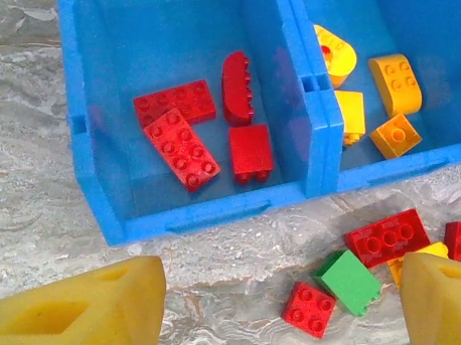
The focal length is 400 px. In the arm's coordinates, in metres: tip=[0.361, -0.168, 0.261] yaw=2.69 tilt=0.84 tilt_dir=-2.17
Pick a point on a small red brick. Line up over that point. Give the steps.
Small red brick: at (308, 309)
Spot straight below the gripper: (232, 283)
Offset right in the picture ≈ 0.057 m
Offset up in the picture ≈ -0.018 m
Picture right, in the arm's axes = (cos(yaw), sin(yaw)) = (cos(2.69), sin(2.69)) = (-0.900, 0.436)
Picture up, in the arm's axes = (-sin(yaw), cos(yaw)) = (-0.436, -0.900)
Move = offset right * picture right + offset up * picture up = 0.057 * (-0.900, 0.436) + (-0.018) * (-0.436, -0.900) = (-0.043, 0.041) m
New position = tip + move = (0.361, -0.168) + (-0.043, 0.041) = (0.318, -0.127) m
Distance to move = sqrt((-0.043)^2 + 0.041^2) = 0.059 m
Lined up to begin with (within 0.02 m)? 0.059 >= 0.02, so no
